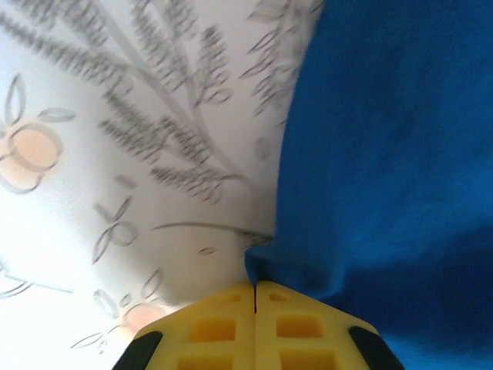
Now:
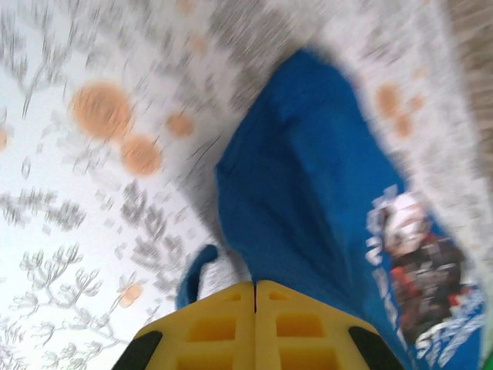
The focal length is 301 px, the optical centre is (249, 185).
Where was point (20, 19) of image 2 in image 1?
out of view
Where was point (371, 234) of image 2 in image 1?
out of view
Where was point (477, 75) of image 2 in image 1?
out of view
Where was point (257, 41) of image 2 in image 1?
out of view
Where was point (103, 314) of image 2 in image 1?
out of view
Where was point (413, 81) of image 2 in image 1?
out of view
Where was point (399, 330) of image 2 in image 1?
out of view
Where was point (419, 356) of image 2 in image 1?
out of view
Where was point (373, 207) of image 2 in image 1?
out of view
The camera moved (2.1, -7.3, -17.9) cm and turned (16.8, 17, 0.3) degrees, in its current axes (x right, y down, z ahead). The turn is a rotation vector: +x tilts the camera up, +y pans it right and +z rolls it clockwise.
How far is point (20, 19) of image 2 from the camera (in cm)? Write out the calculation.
In image 1: out of view, so can't triangulate
Estimated depth ~ 18.7 cm
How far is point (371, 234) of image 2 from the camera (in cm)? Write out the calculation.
In image 1: out of view, so can't triangulate
Estimated depth ~ 33.1 cm
